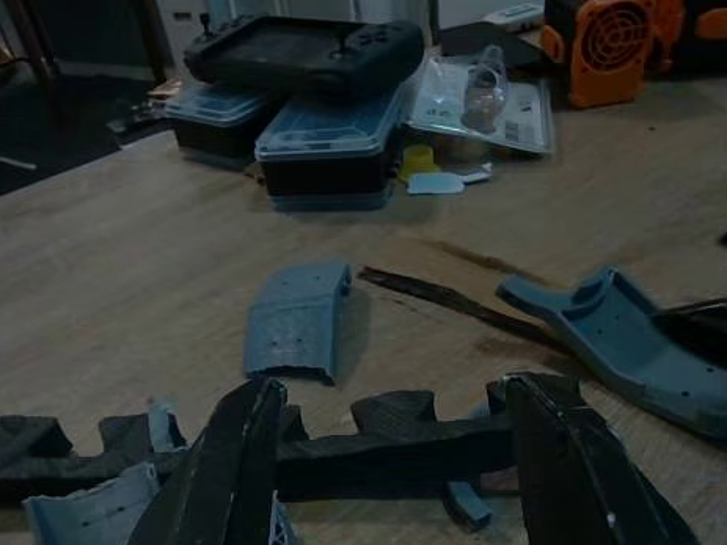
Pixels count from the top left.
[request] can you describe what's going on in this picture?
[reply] it's a dim view of a cluttered wooden tabletop with several blue-grey plastic pieces and a dark notched strip near the front. further back there are clear-lidded boxes, with a dark handheld controller with a screen resting on top, plus a clear plastic package and an orange device with a round grille. two dark gripper fingers reach in from the bottom.
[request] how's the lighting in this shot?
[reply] pretty dim and shadowy
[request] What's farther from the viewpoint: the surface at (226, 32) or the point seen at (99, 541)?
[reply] the surface at (226, 32)
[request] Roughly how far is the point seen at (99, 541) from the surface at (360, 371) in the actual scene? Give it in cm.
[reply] 13.3 centimetres
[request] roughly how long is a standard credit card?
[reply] a standard credit card is about 8.6 centimetres long.
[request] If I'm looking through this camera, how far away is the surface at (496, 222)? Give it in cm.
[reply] 40.0 centimetres
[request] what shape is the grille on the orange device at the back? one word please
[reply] round
